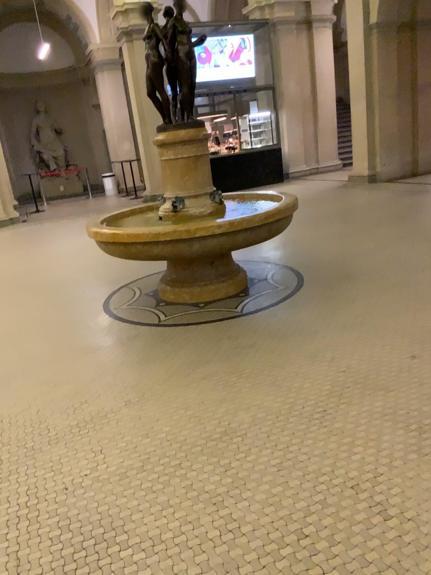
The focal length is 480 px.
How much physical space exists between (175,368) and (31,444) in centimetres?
98

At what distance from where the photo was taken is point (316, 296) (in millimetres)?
4059

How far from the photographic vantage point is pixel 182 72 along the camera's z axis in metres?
4.21

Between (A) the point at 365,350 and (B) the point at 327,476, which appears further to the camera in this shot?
(A) the point at 365,350

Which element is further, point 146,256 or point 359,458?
point 146,256

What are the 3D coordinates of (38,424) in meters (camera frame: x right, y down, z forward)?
(-0.98, 0.80, 2.65)

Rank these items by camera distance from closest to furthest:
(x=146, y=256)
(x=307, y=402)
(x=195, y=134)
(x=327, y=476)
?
(x=327, y=476) < (x=307, y=402) < (x=146, y=256) < (x=195, y=134)

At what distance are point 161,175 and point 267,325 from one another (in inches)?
69.3

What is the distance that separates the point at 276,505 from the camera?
1.85 metres

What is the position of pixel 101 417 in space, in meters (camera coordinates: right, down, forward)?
(-0.63, 0.76, 2.64)

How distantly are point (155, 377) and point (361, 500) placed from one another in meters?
1.54

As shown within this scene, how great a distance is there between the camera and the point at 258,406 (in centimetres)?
255

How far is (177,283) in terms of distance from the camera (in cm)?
441

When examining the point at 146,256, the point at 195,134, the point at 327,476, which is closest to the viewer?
the point at 327,476

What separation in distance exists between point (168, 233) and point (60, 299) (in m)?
1.77

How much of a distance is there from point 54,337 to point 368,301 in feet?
8.42

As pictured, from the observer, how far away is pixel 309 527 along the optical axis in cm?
173

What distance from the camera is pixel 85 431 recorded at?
2529 mm

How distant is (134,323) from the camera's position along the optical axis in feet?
13.0

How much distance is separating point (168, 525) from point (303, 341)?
1707mm

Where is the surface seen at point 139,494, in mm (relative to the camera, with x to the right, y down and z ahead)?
(-317, 897, 2012)

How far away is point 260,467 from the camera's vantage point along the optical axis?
2078 millimetres

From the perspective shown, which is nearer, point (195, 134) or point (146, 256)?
point (146, 256)
